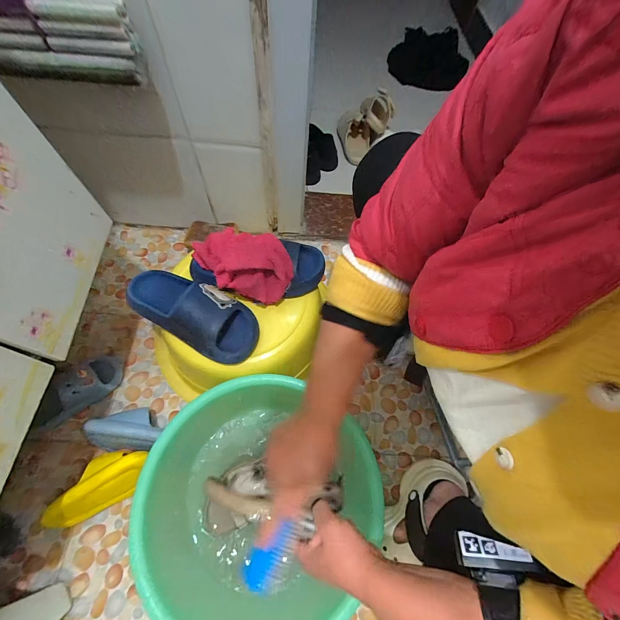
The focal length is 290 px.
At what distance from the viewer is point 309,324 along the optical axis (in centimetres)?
60.8

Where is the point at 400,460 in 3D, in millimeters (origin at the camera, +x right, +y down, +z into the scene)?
(201, 335, 639)

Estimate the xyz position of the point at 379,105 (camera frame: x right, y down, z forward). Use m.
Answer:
(0.247, -0.727, 1.022)

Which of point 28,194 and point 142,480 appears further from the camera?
point 142,480

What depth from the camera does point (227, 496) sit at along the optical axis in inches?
15.02

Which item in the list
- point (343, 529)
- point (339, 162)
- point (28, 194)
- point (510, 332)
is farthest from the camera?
point (339, 162)

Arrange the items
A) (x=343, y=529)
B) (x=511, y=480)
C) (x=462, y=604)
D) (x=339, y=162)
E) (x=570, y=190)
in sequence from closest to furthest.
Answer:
(x=570, y=190) → (x=511, y=480) → (x=462, y=604) → (x=343, y=529) → (x=339, y=162)

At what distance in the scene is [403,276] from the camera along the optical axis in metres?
0.31

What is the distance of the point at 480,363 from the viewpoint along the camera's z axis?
202 mm

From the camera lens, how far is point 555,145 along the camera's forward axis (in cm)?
13.3

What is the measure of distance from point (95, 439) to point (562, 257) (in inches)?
28.69

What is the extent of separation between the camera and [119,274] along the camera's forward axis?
78.5 centimetres

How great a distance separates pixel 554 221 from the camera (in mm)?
151

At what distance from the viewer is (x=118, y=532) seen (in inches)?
22.02

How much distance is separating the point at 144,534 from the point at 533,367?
1.962 feet

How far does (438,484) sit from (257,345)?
43.8 centimetres

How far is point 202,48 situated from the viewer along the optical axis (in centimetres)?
46.7

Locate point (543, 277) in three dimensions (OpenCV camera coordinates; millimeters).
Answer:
(129, -18, 159)

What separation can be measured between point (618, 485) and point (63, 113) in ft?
2.83

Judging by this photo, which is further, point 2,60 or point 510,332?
point 2,60

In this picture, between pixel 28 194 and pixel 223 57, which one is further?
pixel 223 57

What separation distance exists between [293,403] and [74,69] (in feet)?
2.21

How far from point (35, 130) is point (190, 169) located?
1.067ft
